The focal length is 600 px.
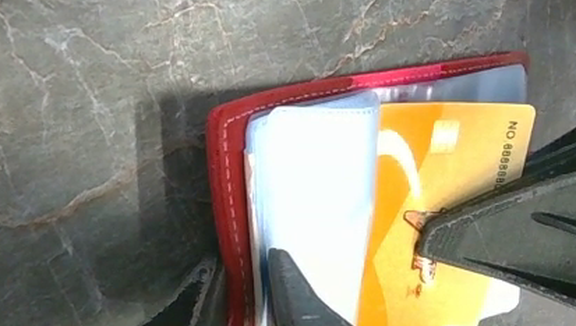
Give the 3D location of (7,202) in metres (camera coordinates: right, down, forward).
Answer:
(-0.053, 0.007, 0.110)

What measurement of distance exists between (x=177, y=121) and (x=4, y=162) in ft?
0.126

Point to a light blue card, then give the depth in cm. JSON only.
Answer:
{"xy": [313, 188], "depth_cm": 16.1}

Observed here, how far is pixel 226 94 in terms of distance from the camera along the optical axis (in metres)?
0.141

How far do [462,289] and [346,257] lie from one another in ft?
0.177

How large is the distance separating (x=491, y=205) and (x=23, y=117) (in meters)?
0.138

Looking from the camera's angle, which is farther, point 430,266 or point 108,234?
point 430,266

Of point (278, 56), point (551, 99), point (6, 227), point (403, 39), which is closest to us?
point (6, 227)

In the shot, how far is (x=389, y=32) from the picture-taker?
0.587ft

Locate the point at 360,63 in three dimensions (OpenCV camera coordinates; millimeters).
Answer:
(20, -28, 173)

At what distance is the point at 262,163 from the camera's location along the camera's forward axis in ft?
0.477

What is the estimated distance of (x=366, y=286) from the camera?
7.52 inches

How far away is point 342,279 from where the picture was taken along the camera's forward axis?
18.1 cm

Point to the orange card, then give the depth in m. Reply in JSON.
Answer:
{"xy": [462, 167], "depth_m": 0.190}

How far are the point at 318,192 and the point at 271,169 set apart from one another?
0.020 metres

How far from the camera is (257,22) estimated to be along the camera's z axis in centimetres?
14.3

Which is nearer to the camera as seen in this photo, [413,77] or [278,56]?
[278,56]

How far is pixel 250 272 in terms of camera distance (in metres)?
0.146

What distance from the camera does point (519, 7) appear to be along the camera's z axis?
229mm
